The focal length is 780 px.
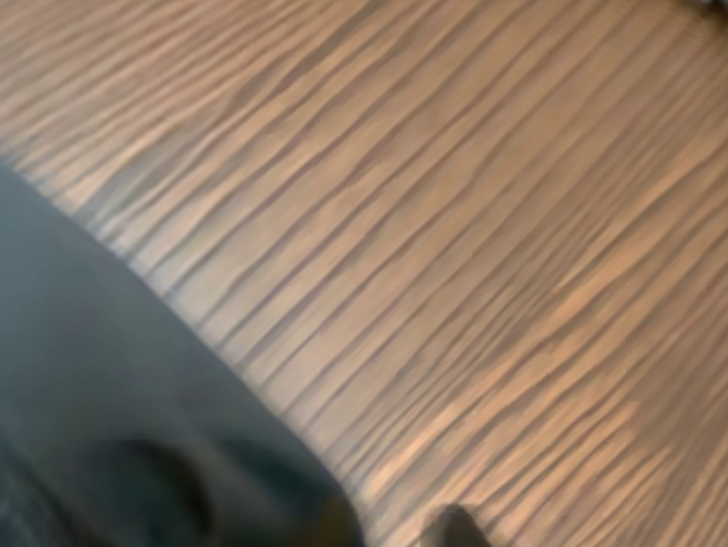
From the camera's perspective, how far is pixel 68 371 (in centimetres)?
21.8

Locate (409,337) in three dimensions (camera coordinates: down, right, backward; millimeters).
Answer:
(20, 15, -247)

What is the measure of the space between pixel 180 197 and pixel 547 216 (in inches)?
4.94

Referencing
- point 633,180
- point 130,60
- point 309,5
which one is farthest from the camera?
point 633,180

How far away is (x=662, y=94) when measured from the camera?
11.78 inches

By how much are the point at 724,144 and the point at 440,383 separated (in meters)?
0.158

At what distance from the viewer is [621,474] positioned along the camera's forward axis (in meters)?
0.256

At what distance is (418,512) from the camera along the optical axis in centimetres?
23.5

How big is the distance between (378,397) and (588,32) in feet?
0.545

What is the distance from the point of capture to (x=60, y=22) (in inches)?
9.43

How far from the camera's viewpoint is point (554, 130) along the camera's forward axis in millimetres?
281

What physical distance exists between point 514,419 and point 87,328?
13.4cm

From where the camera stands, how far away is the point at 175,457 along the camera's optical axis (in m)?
0.220

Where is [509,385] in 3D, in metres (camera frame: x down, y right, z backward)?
(0.037, 0.048, -0.253)

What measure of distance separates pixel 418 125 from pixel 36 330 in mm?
137

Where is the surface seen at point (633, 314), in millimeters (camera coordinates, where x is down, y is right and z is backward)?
(14, 96, -272)

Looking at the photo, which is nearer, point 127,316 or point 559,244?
point 127,316

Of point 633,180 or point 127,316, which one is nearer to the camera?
point 127,316

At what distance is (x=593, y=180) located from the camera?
0.281 metres

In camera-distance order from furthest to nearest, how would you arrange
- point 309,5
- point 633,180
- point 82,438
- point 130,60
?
point 633,180
point 309,5
point 130,60
point 82,438

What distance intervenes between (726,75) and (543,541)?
0.664ft

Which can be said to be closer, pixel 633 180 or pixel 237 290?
pixel 237 290

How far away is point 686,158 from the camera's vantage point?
0.969 feet
